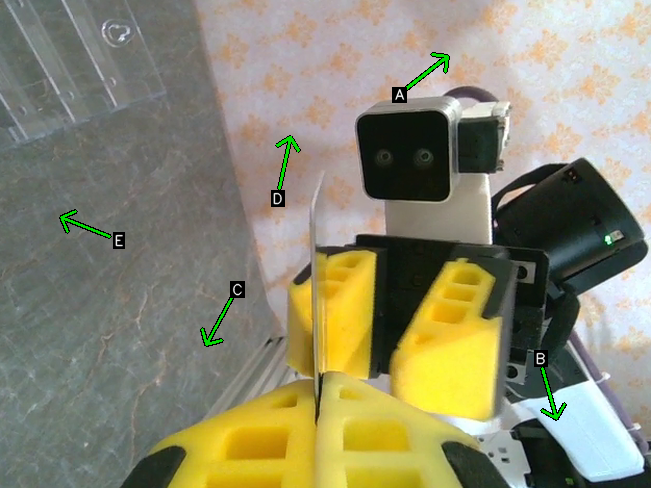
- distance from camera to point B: 33.8cm
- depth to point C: 50.2cm
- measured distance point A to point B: 55.2cm
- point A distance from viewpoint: 66.3cm
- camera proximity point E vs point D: point E
